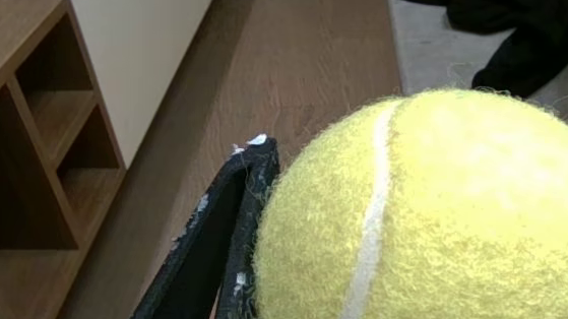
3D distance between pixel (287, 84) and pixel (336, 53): 0.16 m
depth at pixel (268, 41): 1.61 m
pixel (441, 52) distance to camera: 1.51 m
